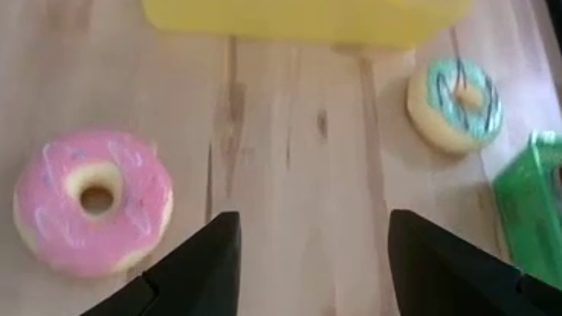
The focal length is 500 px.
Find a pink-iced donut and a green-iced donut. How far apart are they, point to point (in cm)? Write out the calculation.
Pink-iced donut: at (92, 197), depth: about 27.8 cm
Green-iced donut: at (452, 95), depth: about 39.2 cm
Gap in the image plane: about 25.3 cm
Depth gap = 39.2 - 27.8 = 11.4 cm
Straight-line distance = sqrt(gap in the image plane^2 + depth gap^2) = sqrt(25.3^2 + 11.4^2) = 27.7 cm
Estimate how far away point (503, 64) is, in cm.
47.0
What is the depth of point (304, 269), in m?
0.319
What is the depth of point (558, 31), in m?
0.516
